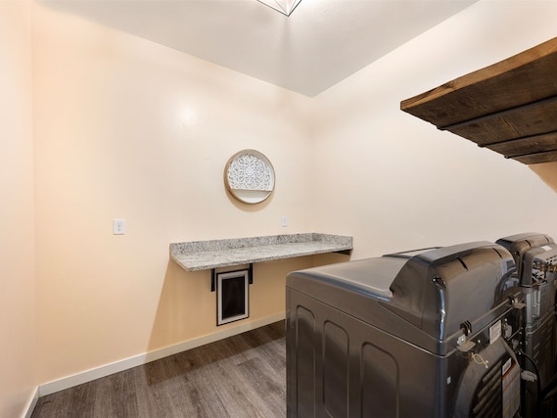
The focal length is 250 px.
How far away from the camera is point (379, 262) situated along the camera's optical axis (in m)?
1.04

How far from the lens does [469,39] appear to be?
165 cm

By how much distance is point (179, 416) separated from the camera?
1501 millimetres

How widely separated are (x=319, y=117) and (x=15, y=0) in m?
2.45

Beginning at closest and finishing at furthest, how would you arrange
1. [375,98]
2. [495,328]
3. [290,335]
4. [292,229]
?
[495,328]
[290,335]
[375,98]
[292,229]

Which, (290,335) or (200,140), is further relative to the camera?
(200,140)

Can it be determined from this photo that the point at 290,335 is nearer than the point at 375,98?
Yes

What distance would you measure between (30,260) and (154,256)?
71cm

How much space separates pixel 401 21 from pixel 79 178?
101 inches

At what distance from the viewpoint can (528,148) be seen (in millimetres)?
1079

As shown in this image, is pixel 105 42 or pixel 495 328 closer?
pixel 495 328

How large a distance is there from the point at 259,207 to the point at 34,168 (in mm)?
1697

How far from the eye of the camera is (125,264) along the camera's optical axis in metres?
1.97

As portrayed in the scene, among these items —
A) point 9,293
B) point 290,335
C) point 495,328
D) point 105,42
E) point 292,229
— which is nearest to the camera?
point 495,328

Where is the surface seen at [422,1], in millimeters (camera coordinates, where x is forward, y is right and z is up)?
(1631, 957, 1373)

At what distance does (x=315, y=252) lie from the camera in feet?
7.50

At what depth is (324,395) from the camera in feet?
2.74

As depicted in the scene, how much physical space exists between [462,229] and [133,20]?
2.79 metres

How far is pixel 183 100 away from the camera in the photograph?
2.21 metres

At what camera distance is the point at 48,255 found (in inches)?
67.8

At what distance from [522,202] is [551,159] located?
0.91 feet

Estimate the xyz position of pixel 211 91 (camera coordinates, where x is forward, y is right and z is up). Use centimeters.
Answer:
(236, -61, 109)

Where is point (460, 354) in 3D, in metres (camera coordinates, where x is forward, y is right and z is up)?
(0.56, 0.42, -0.33)
